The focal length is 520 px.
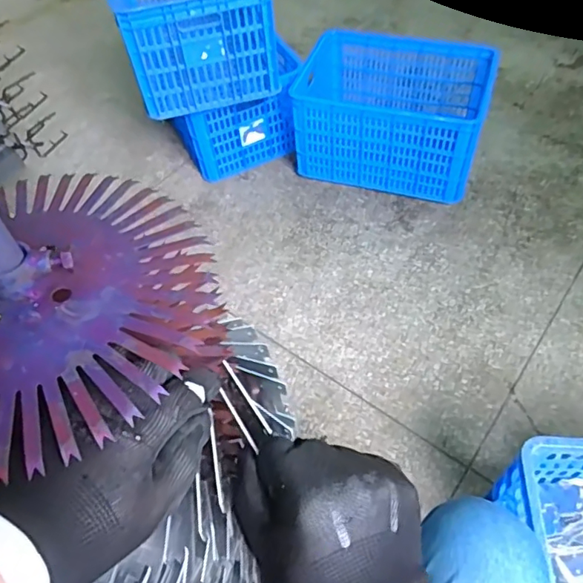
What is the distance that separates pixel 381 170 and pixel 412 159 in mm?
83

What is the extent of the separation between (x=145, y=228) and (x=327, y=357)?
77.1 centimetres

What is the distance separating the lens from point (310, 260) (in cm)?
123.3

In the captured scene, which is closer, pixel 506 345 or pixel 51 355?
pixel 51 355

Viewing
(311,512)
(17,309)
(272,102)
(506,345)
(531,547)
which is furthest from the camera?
(272,102)

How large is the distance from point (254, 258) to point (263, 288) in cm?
8.2

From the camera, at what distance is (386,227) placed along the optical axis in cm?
125.2

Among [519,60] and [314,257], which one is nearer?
[314,257]

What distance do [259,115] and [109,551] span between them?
3.692 ft

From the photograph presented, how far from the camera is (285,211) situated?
1308 mm

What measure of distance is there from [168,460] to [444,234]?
104.0 centimetres

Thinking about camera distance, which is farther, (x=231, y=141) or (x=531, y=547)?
(x=231, y=141)

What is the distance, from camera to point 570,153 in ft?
4.20

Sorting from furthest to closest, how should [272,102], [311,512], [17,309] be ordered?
[272,102]
[17,309]
[311,512]

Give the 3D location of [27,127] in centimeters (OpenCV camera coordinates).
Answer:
(-65.8, -41.0, 129.6)

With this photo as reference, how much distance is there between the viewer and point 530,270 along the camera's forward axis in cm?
114.3

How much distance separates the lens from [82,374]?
0.31 meters

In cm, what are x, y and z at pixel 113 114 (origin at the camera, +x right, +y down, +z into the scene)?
(-50.6, -50.4, 148.0)

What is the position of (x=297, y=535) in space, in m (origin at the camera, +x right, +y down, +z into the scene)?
(0.003, 0.134, 0.285)

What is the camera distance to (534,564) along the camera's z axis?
491 mm

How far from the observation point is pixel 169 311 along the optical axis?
333 mm

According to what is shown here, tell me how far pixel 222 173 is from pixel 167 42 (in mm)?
386

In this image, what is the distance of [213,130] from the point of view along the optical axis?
123.7cm
